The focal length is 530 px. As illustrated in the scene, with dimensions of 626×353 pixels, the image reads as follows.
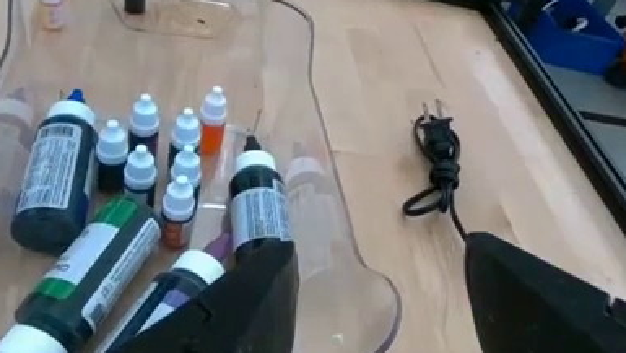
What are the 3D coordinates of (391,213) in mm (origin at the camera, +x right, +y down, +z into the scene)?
(56, 26, 373)

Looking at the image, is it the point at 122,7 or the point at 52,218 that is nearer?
the point at 52,218

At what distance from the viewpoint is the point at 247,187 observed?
1.016ft

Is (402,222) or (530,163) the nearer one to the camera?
(402,222)

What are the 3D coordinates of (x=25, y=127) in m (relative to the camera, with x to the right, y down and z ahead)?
(-0.184, -0.031, 0.343)

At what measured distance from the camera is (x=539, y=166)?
46.3 centimetres

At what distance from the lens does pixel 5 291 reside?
0.869ft

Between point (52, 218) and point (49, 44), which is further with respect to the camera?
point (49, 44)

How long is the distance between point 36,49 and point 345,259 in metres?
0.278

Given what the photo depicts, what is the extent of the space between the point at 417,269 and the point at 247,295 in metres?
0.282

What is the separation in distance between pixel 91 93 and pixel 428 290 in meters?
0.270

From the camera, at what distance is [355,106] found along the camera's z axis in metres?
0.455

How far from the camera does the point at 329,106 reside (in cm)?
44.5

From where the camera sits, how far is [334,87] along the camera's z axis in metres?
0.466

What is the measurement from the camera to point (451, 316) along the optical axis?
1.063 ft

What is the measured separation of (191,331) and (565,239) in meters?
0.397

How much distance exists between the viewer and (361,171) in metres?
0.397

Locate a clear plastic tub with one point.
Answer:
(296, 218)
